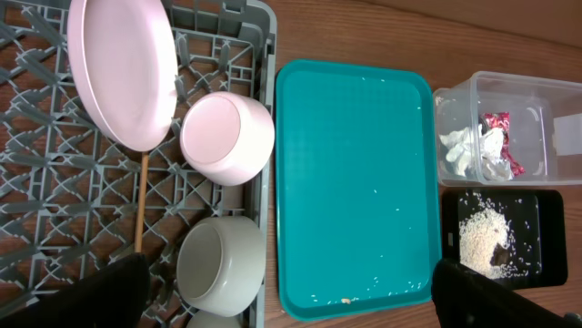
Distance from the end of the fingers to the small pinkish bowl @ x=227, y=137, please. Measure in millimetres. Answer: 256 mm
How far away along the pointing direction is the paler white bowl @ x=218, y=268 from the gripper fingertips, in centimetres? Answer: 15.7 cm
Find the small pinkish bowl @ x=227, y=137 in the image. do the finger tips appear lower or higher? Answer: Lower
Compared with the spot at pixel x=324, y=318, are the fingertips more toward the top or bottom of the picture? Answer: Top
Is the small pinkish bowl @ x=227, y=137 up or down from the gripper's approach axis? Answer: Down
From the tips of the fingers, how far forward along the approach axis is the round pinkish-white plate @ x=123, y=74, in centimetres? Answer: 25.3 cm
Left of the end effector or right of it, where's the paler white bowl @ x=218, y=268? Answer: Left
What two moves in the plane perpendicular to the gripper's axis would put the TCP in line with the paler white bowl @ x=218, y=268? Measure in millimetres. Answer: Left by 76 mm; down by 159 mm
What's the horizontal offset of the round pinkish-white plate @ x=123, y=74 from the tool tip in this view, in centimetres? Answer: Left by 18.1 cm
